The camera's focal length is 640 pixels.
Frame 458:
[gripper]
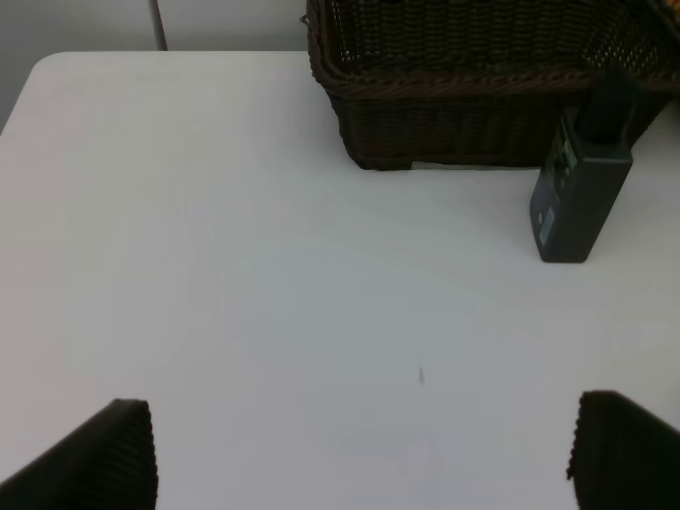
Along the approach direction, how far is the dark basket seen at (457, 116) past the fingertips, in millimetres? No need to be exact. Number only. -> 384
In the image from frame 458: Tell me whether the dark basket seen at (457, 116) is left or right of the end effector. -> right
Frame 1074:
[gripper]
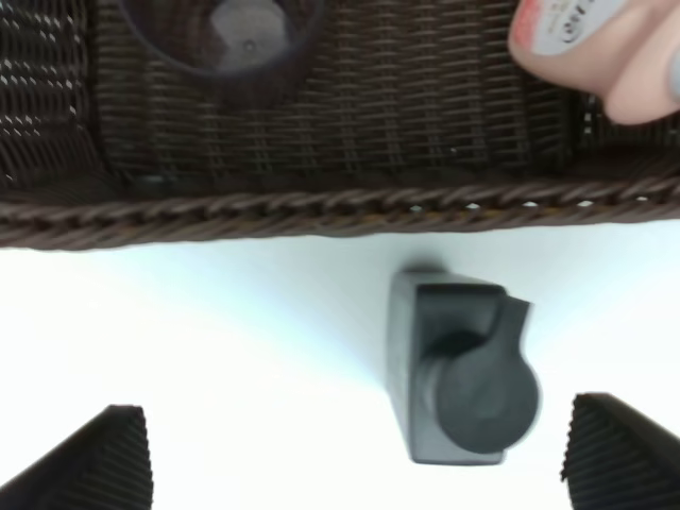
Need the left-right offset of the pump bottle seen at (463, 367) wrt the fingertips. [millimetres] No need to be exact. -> 31 right
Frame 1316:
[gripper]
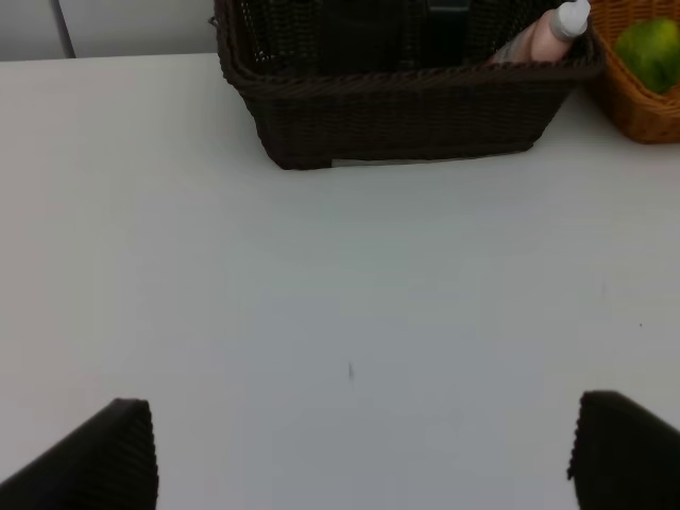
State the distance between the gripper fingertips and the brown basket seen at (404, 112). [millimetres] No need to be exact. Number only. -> 396
